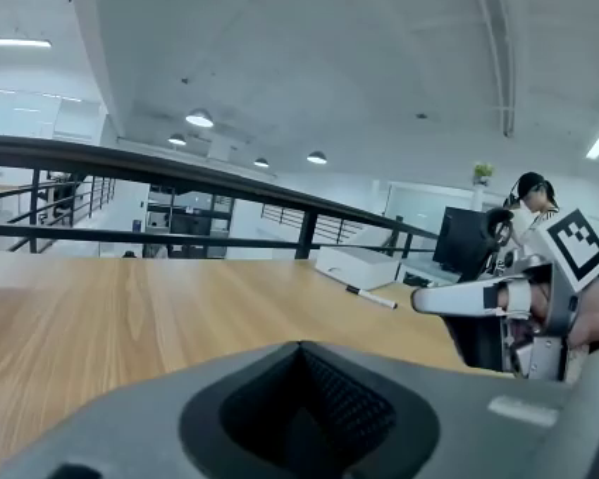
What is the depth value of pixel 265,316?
0.37 metres
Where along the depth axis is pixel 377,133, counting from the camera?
5.20 metres
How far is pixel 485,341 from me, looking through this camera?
0.15 metres
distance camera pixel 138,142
5.26 metres
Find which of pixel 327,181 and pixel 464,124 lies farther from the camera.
pixel 327,181
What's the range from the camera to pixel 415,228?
1.96 metres
